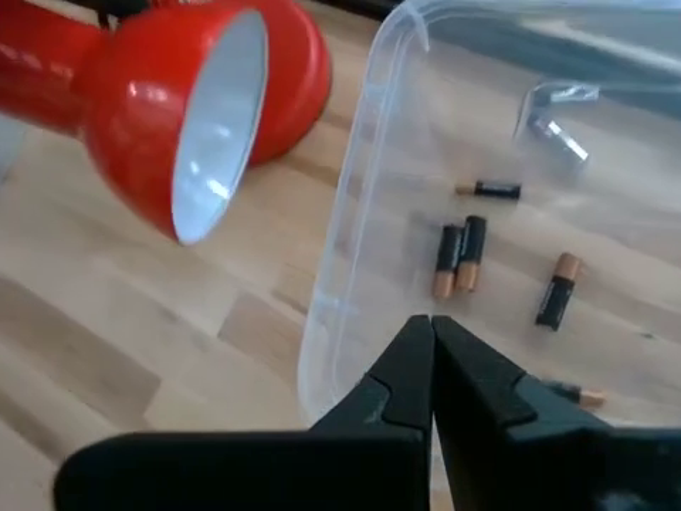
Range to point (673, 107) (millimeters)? 285 millimeters
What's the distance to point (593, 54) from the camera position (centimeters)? 30.5 centimeters
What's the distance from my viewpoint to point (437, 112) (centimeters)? 33.4 centimeters
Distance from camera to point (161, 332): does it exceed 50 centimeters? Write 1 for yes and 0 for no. 0
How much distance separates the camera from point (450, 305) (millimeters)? 298 millimeters
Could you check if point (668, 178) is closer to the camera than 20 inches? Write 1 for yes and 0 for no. 1
